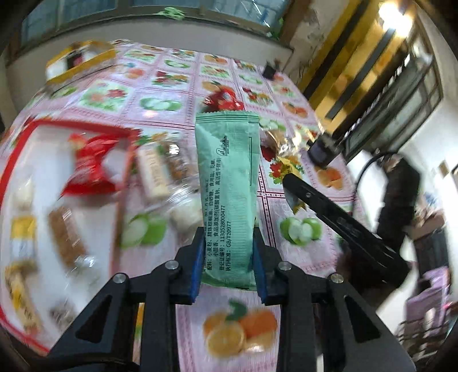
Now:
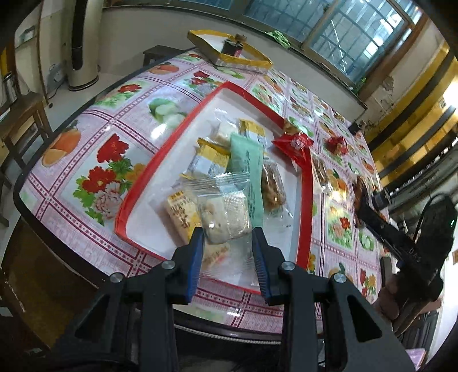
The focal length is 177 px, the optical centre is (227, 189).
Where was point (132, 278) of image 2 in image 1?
on the gripper
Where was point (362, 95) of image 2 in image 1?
[284, 37]
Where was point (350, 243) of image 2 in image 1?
hidden
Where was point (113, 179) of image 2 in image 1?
out of view
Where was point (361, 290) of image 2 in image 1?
hidden
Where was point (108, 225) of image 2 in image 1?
out of view
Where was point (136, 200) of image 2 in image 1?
out of view
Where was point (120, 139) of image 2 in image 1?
out of view
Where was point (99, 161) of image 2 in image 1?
out of view
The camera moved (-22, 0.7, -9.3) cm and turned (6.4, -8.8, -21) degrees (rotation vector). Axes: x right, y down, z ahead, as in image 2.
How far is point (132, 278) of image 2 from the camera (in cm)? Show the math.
In image 1: it moves with the camera, so can't triangulate
Depth ≈ 6.7 cm
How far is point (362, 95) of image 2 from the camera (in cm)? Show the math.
In image 1: (284, 37)
Lens distortion: too large to triangulate
Depth ≈ 102.4 cm
